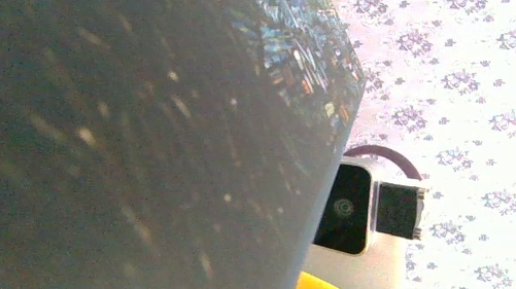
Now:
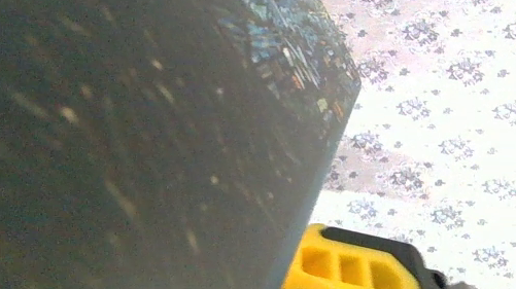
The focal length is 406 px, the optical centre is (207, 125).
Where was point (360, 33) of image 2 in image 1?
[355, 44]
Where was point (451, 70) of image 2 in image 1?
[446, 80]
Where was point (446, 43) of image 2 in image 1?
[440, 53]
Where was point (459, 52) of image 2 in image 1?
[454, 63]
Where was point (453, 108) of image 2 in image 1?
[449, 118]
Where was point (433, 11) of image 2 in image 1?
[426, 21]
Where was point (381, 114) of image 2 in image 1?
[377, 124]
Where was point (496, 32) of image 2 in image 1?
[490, 42]
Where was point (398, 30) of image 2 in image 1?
[392, 40]
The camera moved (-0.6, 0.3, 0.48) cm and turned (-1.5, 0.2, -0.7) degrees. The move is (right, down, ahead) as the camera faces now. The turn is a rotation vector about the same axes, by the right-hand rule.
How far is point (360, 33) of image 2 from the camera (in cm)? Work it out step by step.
Same point in image 1: (355, 44)
Lens distortion: small
With the camera's turn undone = (355, 44) rotated by (1.5, -0.2, 0.7) degrees = (355, 35)
Shift in x = 355 - 360 = -5 px, too small to triangulate
Estimated depth: about 63.0 cm
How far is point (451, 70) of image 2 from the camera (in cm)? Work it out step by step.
Same point in image 1: (446, 80)
Lens distortion: small
With the camera's turn undone = (446, 80) rotated by (1.5, -0.2, 0.7) degrees = (445, 72)
Shift in x = 445 - 451 = -6 px, too small to triangulate
Estimated depth: about 59.9 cm
